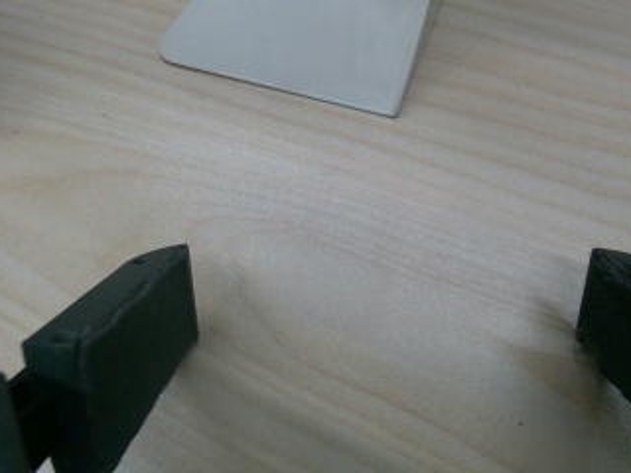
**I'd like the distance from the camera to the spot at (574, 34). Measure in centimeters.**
14.2 centimeters.

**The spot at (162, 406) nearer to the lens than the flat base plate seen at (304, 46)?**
yep

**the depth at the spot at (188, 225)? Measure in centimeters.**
It's about 11.7 centimeters away.

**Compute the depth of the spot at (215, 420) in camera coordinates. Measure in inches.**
Around 3.7 inches.

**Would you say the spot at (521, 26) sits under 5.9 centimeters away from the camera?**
nope

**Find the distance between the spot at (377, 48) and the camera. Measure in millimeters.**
Approximately 141 millimeters.

